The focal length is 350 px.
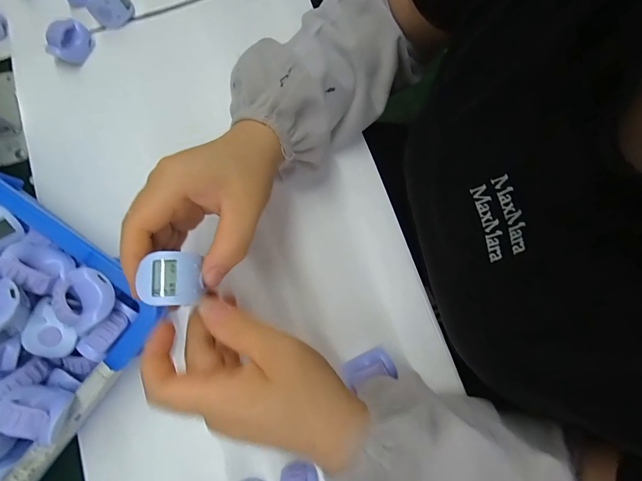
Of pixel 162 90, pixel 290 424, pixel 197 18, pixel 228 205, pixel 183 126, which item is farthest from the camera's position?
pixel 183 126

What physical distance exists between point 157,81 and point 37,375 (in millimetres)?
355

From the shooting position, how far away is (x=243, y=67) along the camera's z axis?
10.52 inches

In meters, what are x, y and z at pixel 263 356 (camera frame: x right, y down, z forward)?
(-0.032, 0.066, 0.198)

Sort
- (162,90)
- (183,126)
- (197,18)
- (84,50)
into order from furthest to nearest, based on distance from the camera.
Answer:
(183,126)
(162,90)
(197,18)
(84,50)

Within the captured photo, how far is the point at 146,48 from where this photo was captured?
0.40m

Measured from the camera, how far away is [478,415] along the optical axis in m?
0.24

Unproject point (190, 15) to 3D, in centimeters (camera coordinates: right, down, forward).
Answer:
(-14.1, -24.3, 38.0)

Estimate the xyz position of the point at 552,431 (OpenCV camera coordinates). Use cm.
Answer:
(15.7, 12.9, 23.8)

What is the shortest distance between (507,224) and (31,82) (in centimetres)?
50.3

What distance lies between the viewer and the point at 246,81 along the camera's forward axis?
25.9cm

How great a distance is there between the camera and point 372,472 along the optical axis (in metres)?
0.19

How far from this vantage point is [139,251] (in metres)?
0.20

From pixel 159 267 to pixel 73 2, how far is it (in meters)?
0.36

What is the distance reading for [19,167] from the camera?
33.5 cm

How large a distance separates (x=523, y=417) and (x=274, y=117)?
0.909 ft

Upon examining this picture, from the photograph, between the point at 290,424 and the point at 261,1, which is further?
the point at 261,1

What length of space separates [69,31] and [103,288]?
0.27 metres

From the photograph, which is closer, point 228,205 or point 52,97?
point 228,205

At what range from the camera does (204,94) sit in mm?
479

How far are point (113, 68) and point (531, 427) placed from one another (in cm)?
53.3

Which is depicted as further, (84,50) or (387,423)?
(84,50)

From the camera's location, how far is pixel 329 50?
0.905 feet
